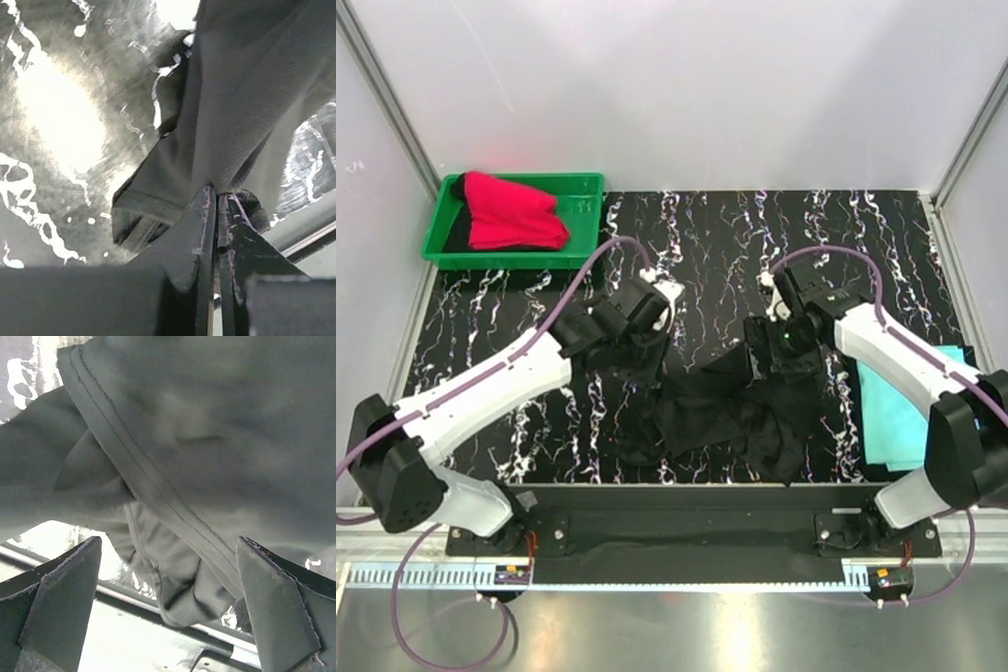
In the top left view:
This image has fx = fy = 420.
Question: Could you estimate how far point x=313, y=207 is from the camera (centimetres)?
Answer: 33 centimetres.

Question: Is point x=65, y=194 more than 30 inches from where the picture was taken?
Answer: No.

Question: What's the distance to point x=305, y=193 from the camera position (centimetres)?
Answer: 32 centimetres.

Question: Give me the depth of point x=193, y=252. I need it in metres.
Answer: 0.09 metres.

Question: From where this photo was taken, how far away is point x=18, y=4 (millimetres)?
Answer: 258 millimetres.

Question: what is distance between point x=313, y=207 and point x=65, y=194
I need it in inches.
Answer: 7 inches.

